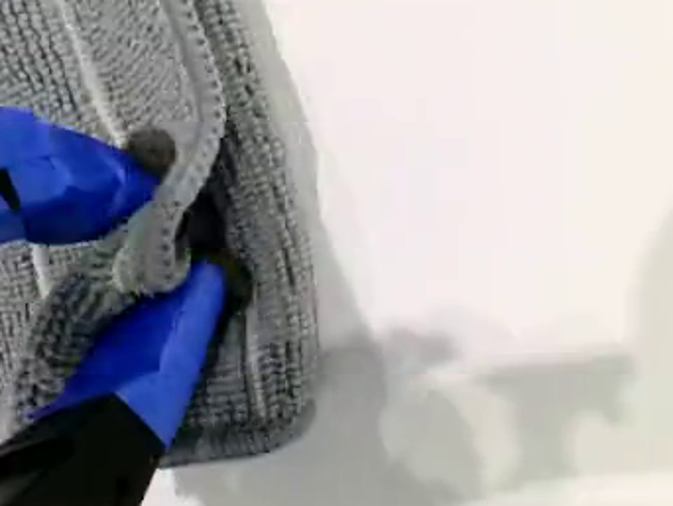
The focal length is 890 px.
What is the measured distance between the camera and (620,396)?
5.52 inches

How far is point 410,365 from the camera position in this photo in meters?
0.151

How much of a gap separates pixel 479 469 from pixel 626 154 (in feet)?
0.190

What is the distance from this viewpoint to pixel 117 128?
153 mm

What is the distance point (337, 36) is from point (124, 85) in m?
0.039

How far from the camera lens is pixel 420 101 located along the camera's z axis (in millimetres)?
138

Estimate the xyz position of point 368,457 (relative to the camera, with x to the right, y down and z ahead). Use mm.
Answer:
(6, 36, 160)

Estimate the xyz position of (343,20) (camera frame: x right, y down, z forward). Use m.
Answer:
(0.001, -0.037, 0.139)

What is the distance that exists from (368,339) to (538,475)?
0.034 m

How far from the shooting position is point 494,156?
5.34 inches

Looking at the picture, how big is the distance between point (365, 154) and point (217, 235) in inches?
1.16

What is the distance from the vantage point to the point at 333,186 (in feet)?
0.483

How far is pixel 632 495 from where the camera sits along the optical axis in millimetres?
145

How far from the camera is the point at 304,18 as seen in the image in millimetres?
141

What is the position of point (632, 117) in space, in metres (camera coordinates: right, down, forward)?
(0.041, -0.019, 0.127)

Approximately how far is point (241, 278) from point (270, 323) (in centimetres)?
1.0

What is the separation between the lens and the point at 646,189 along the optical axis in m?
0.129
